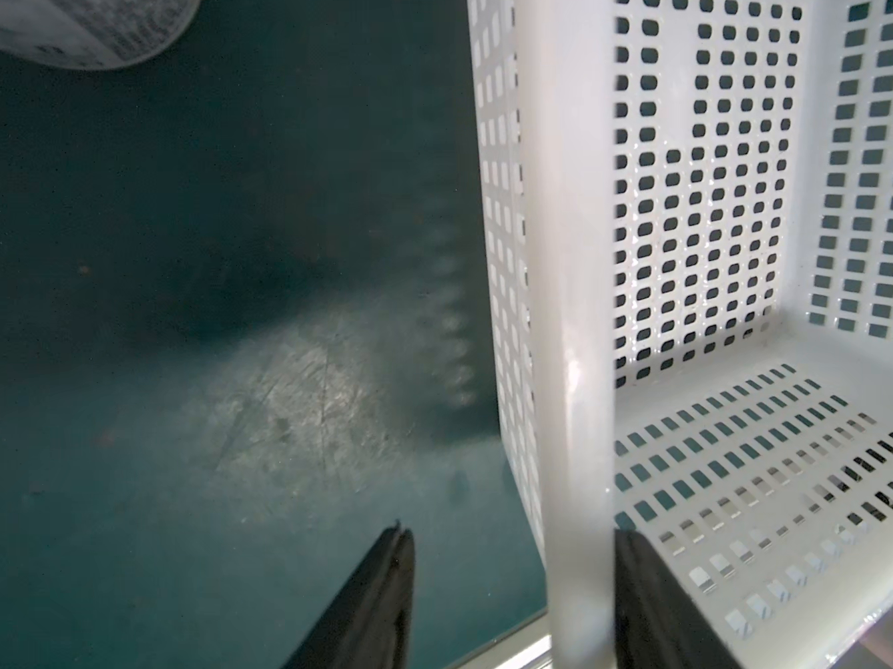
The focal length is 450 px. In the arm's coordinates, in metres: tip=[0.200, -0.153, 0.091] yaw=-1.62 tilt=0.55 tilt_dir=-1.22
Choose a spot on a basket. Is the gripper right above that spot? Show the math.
Basket: pixel (572, 330)
Going straight down, the gripper lands at: (514, 558)
Error right in the picture ≈ -0.004 m
Error up in the picture ≈ 0.054 m
Picture right, in the arm's axes = (cos(yaw), sin(yaw)) = (cos(-1.62), sin(-1.62)) = (-0.049, -0.999)
Picture up, in the arm's axes = (-sin(yaw), cos(yaw)) = (0.999, -0.049)
Move = error right × picture right + error up × picture up = -0.004 × (-0.049, -0.999) + 0.054 × (0.999, -0.049) = (0.054, 0.001) m
Target = tip + move = (0.200, -0.153) + (0.054, 0.001) = (0.254, -0.152) m
Length of the move = √(0.054² + 0.001²) = 0.054 m
Lined up (within 0.02 m)? 0.054 ≥ 0.02, so no
